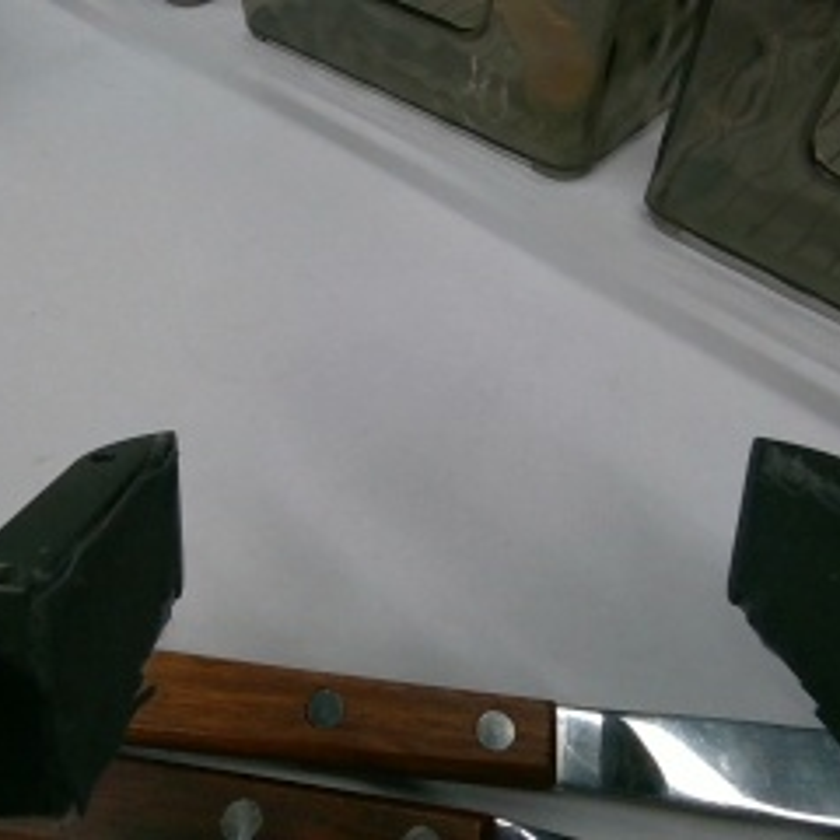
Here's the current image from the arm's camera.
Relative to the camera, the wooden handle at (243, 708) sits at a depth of 12.0cm.
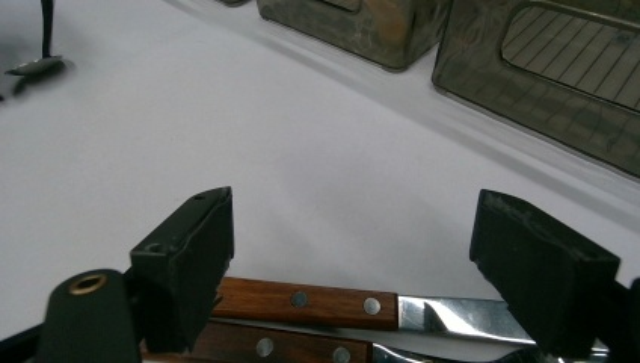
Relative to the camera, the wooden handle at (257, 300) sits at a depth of 12.2cm.
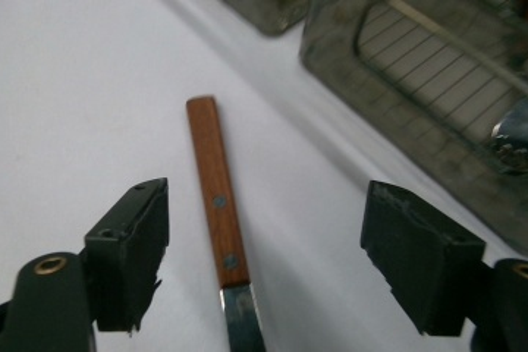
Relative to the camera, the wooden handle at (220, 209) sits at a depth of 14.6cm.
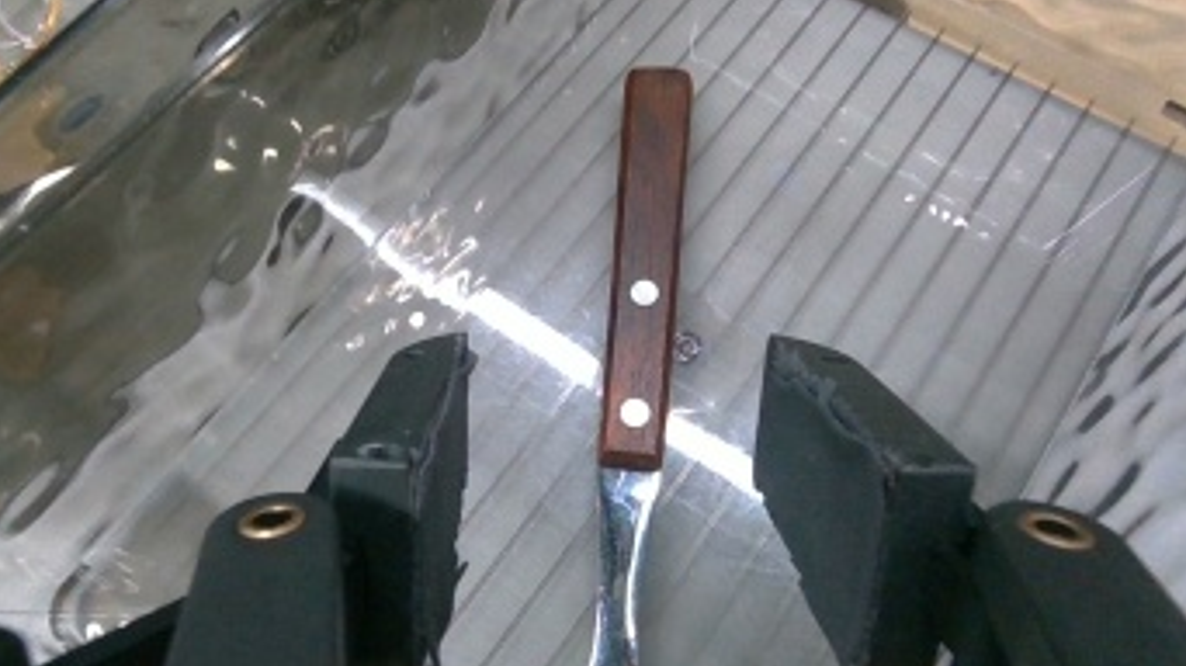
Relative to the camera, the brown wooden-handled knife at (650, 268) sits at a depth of 16.6cm.
